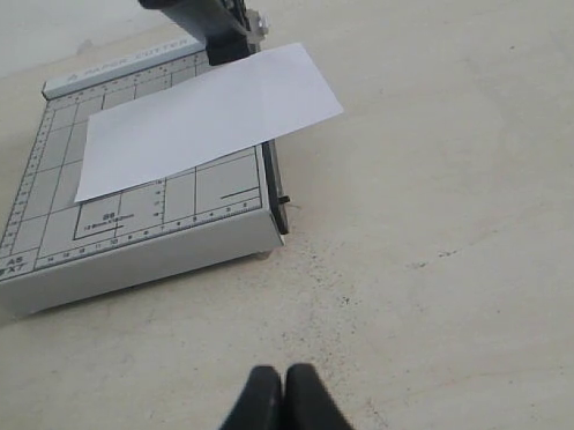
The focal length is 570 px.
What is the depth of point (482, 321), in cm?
27.4
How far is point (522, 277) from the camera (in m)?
0.284
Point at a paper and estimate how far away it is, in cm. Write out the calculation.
Pixel: (268, 95)
Edge pixels: (83, 161), (321, 75)
Apparent span = √((321 − 83)² + (161 − 75)²) = 253 px
Physical span ≈ 17.6 cm
Depth = focal length × physical span / apparent span = 570 × 17.6 / 253 = 39.7 cm
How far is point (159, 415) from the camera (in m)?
0.292
